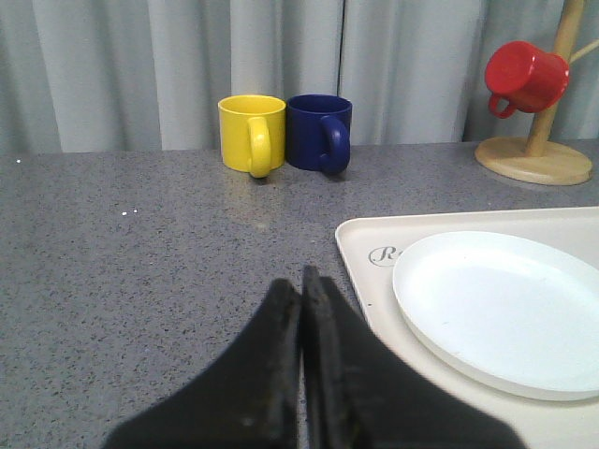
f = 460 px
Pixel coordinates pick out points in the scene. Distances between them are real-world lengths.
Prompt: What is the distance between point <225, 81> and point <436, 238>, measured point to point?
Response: ~382 mm.

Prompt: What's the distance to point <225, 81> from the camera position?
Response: ~654 mm.

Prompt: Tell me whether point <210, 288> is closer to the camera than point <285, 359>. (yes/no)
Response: No.

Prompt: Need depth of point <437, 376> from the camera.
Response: ~318 mm.

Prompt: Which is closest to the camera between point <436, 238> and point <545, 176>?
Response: Point <436, 238>.

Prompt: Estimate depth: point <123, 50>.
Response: ~627 mm.

